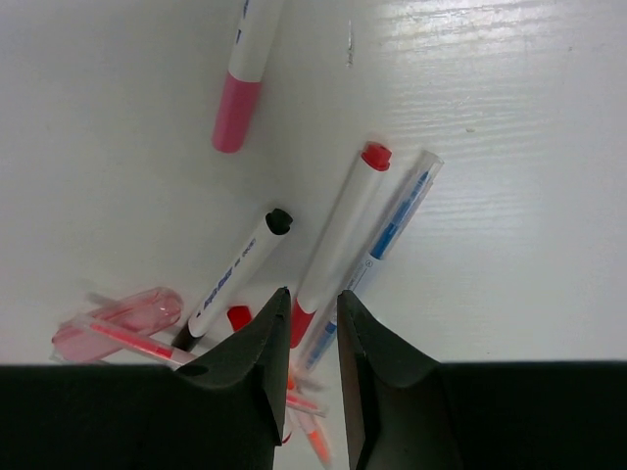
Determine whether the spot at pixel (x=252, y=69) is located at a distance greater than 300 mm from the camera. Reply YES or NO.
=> NO
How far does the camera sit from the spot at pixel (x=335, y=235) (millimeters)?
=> 185 mm
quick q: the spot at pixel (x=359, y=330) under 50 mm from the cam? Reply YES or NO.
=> NO
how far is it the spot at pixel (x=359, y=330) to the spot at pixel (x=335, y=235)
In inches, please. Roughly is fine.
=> 3 in
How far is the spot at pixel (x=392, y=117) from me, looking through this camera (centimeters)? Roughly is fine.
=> 15 cm
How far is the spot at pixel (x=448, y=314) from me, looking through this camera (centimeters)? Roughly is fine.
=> 21 cm
